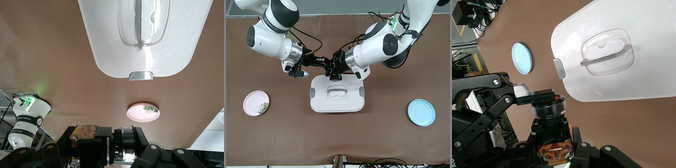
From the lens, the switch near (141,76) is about 364 mm away.
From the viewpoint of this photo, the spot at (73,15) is 416 mm away.
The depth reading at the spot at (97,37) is 297 mm.
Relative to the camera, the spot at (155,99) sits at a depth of 678 mm.
